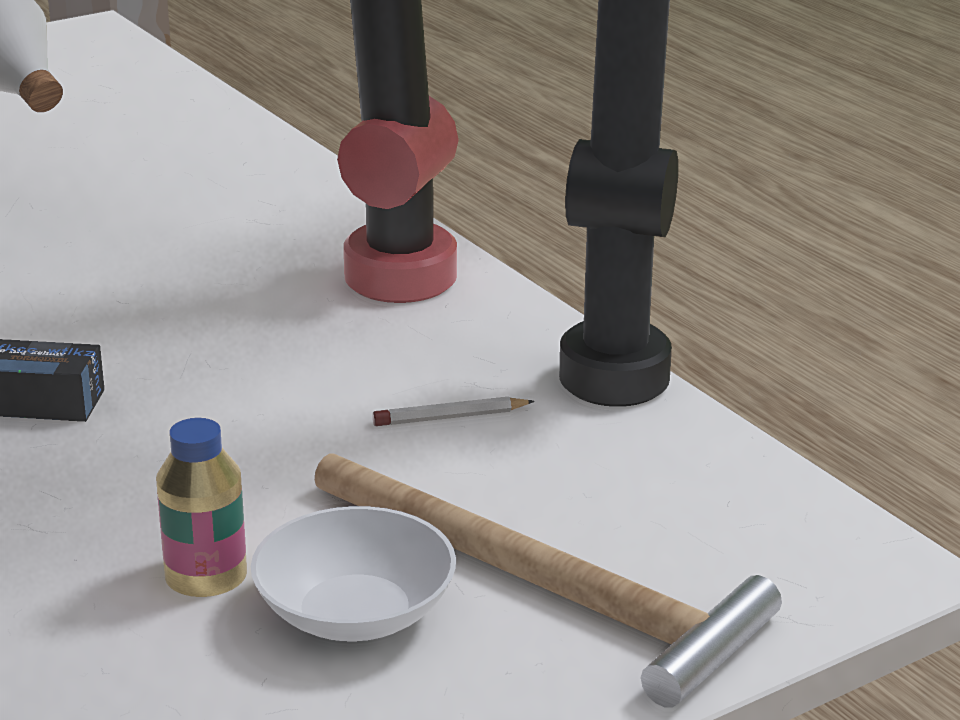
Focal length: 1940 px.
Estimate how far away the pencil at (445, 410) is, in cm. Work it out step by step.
Real size ~ 11.5 cm
Edge pixels: (372, 418), (533, 401)
Size in the image = sqrt((533 - 372)**2 + (418 - 401)**2) = 162 px
Distance from the camera = focal length * real size / size in the image = 1940 * 11.5 / 162 = 137.7 cm
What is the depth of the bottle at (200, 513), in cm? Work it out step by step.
Real size ~ 11.0 cm
Edge pixels: (194, 418), (207, 596)
Size in the image = sqrt((207 - 194)**2 + (596 - 418)**2) = 178 px
Distance from the camera = focal length * real size / size in the image = 1940 * 11.0 / 178 = 119.9 cm
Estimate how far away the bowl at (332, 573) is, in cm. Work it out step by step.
Real size ~ 11.8 cm
Edge pixels: (251, 573), (453, 573)
Size in the image = 453 - 251 = 202 px
Distance from the camera = focal length * real size / size in the image = 1940 * 11.8 / 202 = 113.3 cm
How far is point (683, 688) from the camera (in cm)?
106.7
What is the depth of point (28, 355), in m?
1.357
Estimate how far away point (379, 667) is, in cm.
110.8
